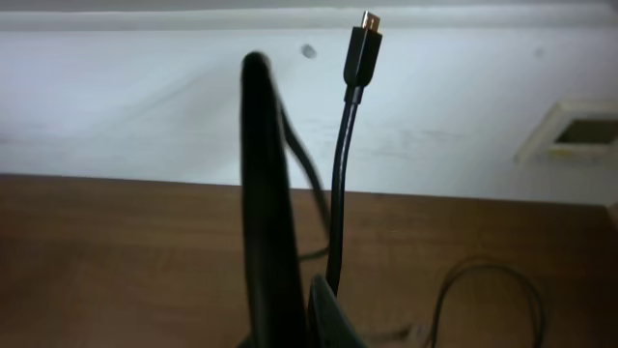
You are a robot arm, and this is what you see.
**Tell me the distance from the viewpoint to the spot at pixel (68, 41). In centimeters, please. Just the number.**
43.1

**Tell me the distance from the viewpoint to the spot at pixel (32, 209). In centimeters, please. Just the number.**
68.9

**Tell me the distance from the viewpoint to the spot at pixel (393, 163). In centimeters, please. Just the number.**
57.5

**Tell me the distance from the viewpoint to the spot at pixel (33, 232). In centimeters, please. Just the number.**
65.5

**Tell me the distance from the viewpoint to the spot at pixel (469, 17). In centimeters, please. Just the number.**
34.9

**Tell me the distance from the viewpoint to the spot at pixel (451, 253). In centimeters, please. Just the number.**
58.1

